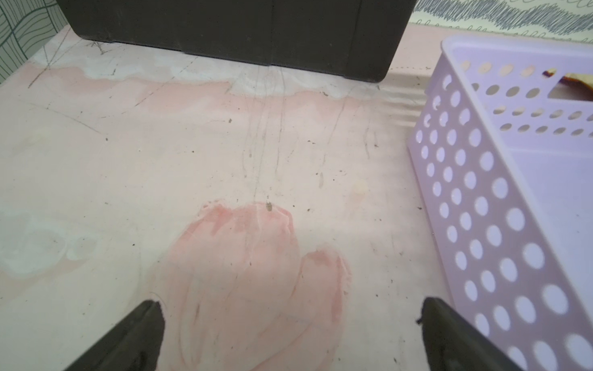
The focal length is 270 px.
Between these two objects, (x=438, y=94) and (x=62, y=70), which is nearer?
(x=438, y=94)

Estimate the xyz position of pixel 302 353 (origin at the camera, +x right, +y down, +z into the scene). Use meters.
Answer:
(0.003, 0.080, 0.148)

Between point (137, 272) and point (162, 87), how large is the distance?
162 mm

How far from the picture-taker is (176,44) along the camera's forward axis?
267 mm

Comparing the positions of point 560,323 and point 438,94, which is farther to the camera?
point 438,94

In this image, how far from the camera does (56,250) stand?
165mm

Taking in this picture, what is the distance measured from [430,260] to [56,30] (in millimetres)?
495

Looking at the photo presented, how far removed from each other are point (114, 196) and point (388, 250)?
18.8cm

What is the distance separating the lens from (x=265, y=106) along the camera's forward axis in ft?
0.802

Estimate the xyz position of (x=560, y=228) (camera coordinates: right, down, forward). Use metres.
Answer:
(0.186, 0.028, 0.199)

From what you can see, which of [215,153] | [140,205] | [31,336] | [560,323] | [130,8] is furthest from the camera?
[130,8]

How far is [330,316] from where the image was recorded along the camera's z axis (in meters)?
0.158

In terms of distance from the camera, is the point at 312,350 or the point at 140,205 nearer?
the point at 312,350

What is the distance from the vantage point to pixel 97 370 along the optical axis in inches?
2.71

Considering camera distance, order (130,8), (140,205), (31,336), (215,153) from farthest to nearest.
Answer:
(130,8), (215,153), (140,205), (31,336)

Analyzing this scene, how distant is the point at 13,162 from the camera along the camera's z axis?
19.4 centimetres

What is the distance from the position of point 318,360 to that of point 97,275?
13.1cm

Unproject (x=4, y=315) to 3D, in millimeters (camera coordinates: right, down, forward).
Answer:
(-153, 63, 146)

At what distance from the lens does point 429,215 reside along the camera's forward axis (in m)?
0.193

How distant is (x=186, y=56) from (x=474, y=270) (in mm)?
297

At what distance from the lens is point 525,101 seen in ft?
0.657

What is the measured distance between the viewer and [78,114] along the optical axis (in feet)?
0.729

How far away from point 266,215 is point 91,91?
0.200 meters
